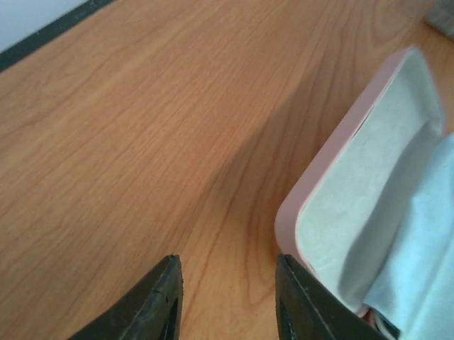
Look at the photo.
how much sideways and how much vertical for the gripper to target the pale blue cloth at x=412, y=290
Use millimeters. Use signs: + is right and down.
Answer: [+89, +37]
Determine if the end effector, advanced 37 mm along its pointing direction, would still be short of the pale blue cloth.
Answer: No.
